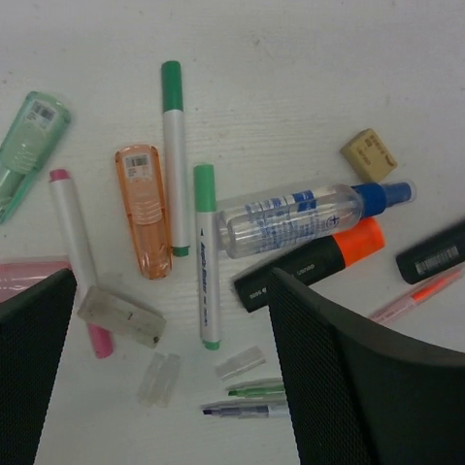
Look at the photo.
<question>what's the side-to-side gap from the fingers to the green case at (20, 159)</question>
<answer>I'd say 0.089 meters left.</answer>
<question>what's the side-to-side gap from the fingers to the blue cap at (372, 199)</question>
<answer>I'd say 0.127 meters right.</answer>
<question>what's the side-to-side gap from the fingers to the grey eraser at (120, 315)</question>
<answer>I'd say 0.032 meters left.</answer>
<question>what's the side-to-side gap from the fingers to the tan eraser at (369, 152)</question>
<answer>I'd say 0.131 meters right.</answer>
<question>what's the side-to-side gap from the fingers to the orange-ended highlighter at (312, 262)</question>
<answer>I'd say 0.091 meters right.</answer>
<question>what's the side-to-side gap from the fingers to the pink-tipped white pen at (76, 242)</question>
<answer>I'd say 0.060 meters left.</answer>
